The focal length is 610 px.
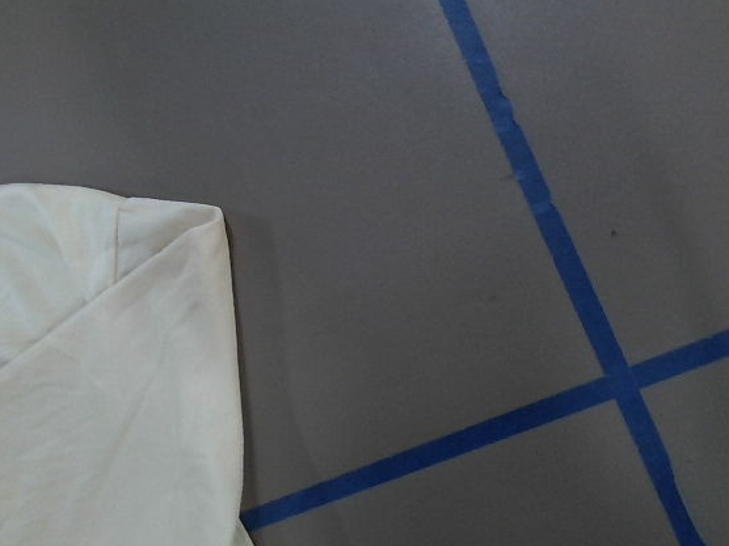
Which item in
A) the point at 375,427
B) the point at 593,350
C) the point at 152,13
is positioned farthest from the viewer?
the point at 152,13

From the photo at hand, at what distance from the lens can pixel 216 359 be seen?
27.0 cm

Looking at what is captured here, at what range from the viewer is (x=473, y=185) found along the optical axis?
0.258 metres

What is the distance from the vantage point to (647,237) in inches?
9.54

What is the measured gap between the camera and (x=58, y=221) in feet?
0.974

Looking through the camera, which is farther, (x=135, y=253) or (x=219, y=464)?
(x=135, y=253)

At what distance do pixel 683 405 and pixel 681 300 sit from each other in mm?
42

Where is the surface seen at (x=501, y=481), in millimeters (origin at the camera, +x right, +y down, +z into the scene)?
(58, 88, 256)

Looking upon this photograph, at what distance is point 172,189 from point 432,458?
17.4 cm

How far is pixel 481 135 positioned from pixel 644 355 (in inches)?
4.42

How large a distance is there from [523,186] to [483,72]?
52 mm

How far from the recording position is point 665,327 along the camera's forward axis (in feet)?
0.790

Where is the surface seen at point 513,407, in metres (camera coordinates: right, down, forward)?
(0.063, 0.057, 0.255)

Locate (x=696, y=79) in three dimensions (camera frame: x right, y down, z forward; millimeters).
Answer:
(131, -77, 238)

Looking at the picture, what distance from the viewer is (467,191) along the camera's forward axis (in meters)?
0.259

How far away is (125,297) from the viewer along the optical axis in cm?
28.5

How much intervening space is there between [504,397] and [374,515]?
0.258 feet

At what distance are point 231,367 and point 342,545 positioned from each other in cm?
9.4

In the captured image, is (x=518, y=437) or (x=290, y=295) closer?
(x=518, y=437)

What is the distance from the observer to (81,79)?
0.302m

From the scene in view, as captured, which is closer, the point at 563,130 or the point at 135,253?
the point at 563,130

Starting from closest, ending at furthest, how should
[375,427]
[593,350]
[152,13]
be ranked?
[593,350] → [375,427] → [152,13]

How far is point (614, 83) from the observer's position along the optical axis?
24.5 centimetres
